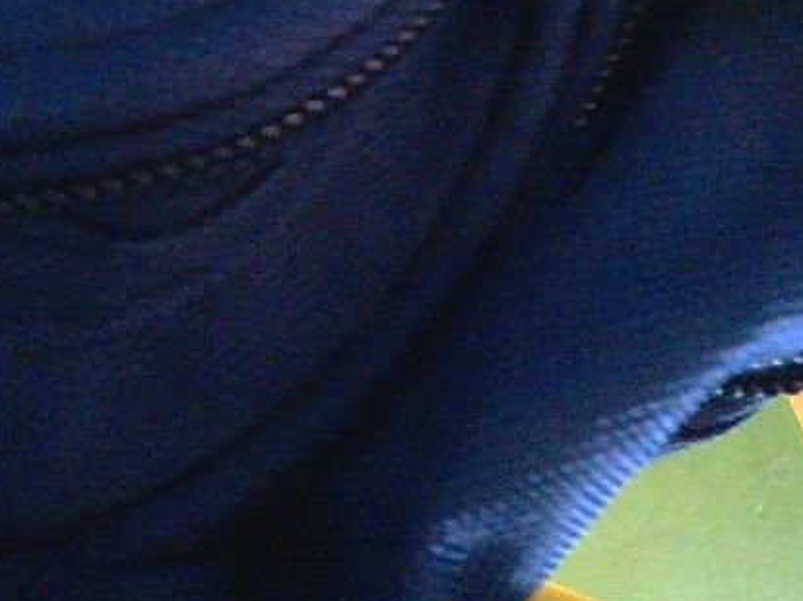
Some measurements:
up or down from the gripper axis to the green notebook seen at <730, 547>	down
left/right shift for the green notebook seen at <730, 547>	right 10 cm
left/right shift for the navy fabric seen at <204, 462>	left 1 cm
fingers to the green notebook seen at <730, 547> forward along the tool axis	6 cm
